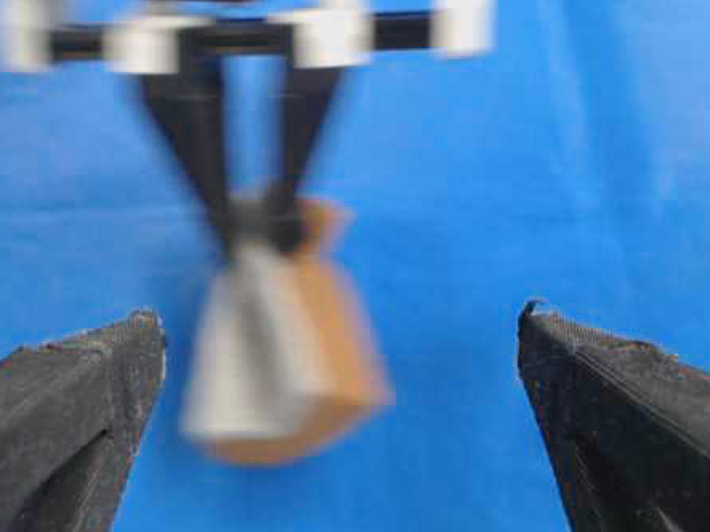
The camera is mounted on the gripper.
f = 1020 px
Compute the depth of the spot at pixel (678, 310) in camera coordinates.
355 millimeters
Looking at this photo, what's the depth of the spot at pixel (197, 290)?
378 millimeters
Find the distance between the spot at pixel (582, 135) and the camera.
403 millimeters
